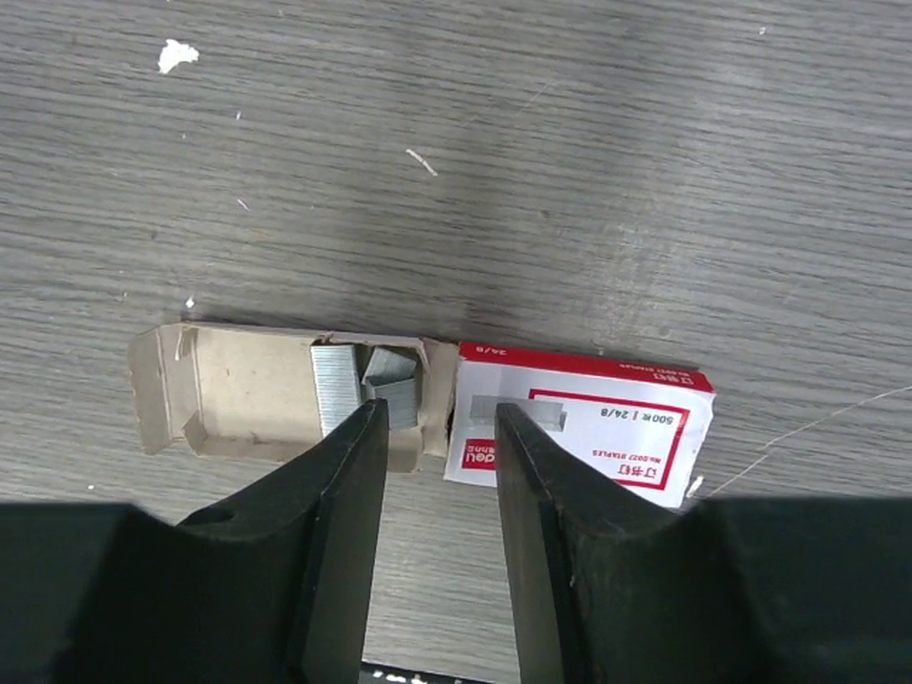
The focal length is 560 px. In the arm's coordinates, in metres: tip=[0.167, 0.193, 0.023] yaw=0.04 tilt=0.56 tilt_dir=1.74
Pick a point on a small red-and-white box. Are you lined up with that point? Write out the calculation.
Small red-and-white box: pixel (631, 419)
Spot straight below the gripper: (443, 402)
Gap right in the picture ≈ 0.051 m
Gap up in the picture ≈ -0.001 m
Picture right, in the arm's axes = (cos(yaw), sin(yaw)) = (cos(0.04), sin(0.04)) = (0.999, 0.040)
Picture up, in the arm's axes = (-sin(yaw), cos(yaw)) = (-0.040, 0.999)
Move = gap right × picture right + gap up × picture up = 0.051 × (0.999, 0.040) + (-0.001) × (-0.040, 0.999) = (0.051, 0.001) m
Goal = tip + move = (0.167, 0.193) + (0.051, 0.001) = (0.218, 0.194) m
Distance to move = √(0.051² + 0.001²) = 0.051 m
Lined up (within 0.02 m)? 0.051 ≥ 0.02, so no
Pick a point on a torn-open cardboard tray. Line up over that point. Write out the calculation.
Torn-open cardboard tray: pixel (230, 391)
Spot straight below the gripper: (443, 402)
Gap right in the picture ≈ -0.064 m
Gap up in the picture ≈ 0.000 m
Picture right, in the arm's axes = (cos(yaw), sin(yaw)) = (cos(0.04), sin(0.04)) = (0.999, 0.040)
Picture up, in the arm's axes = (-sin(yaw), cos(yaw)) = (-0.040, 0.999)
Move = gap right × picture right + gap up × picture up = -0.064 × (0.999, 0.040) + 0.000 × (-0.040, 0.999) = (-0.064, -0.003) m
Goal = tip + move = (0.167, 0.193) + (-0.064, -0.003) = (0.103, 0.190) m
Distance to move = √((-0.064)² + (-0.003)²) = 0.064 m
Lined up already (within 0.02 m)? 0.064 ≥ 0.02, so no
